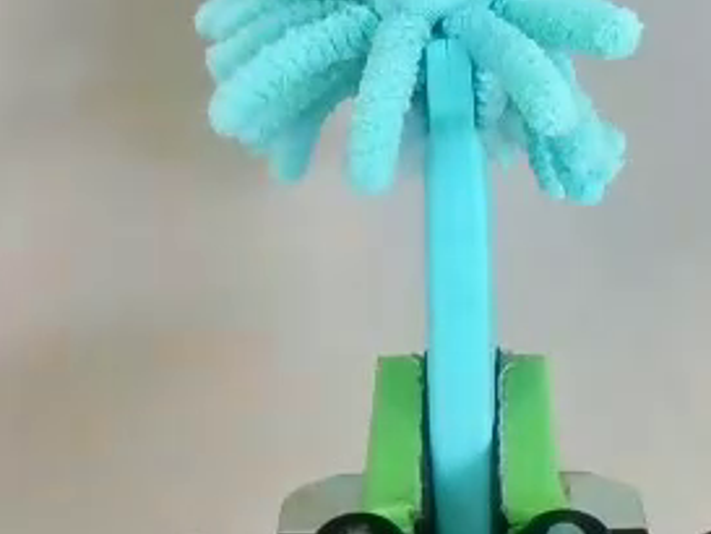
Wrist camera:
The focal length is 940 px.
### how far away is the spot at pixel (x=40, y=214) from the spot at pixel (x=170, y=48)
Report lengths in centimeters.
5.6

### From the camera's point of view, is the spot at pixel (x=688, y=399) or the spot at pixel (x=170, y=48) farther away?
spot at pixel (x=688, y=399)

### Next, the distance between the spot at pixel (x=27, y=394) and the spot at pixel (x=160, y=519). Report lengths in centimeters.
5.2

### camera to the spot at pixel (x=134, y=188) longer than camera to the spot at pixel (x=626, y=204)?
No.

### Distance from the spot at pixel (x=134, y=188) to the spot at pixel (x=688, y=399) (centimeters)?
19.7

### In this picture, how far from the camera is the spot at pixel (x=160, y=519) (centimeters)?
26.1

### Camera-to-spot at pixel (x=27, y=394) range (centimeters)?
24.5

